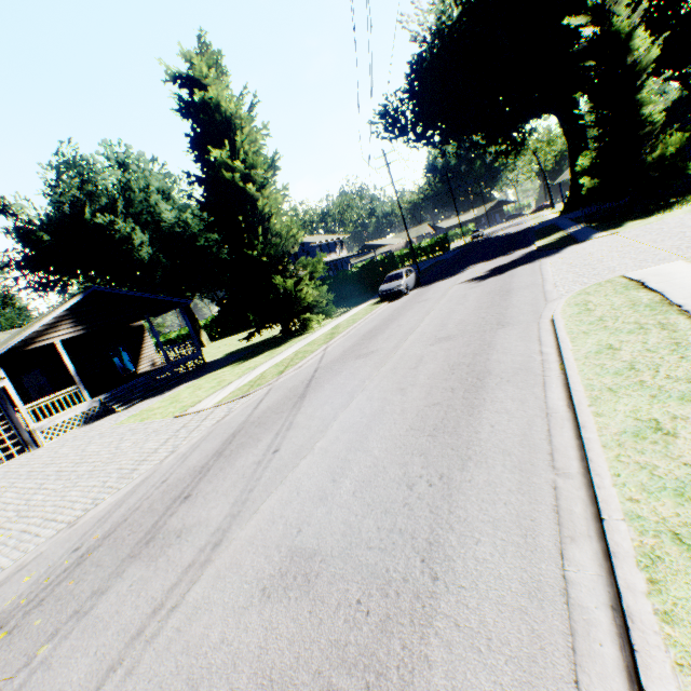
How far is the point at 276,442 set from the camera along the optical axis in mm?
7496

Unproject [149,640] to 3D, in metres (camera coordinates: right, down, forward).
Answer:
(-2.10, 3.17, 3.71)

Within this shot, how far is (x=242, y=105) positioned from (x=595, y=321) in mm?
21563

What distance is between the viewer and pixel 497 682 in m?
2.39

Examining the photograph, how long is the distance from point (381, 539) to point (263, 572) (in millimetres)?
1455

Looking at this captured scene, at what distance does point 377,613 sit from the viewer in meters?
3.14

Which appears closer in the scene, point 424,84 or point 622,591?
point 622,591

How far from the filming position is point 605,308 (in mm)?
8125

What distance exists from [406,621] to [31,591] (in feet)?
19.7

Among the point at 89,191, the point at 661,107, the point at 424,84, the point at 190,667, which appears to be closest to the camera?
the point at 190,667

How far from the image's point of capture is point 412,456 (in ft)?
17.4

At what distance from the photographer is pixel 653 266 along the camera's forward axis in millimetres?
10008

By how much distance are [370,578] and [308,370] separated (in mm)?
9333

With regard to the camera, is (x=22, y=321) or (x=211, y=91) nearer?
(x=211, y=91)

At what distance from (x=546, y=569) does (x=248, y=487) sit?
15.2 ft

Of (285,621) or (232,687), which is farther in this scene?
(285,621)

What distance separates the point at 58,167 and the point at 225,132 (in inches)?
774

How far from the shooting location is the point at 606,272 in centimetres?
1124

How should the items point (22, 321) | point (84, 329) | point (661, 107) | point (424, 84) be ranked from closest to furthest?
1. point (84, 329)
2. point (661, 107)
3. point (424, 84)
4. point (22, 321)

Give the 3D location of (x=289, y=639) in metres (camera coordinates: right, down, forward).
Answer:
(-0.51, 2.71, 3.19)

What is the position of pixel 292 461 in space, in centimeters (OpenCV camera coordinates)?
(-100, 216, 644)

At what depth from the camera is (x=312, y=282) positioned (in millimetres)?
21547

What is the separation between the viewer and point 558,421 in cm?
490
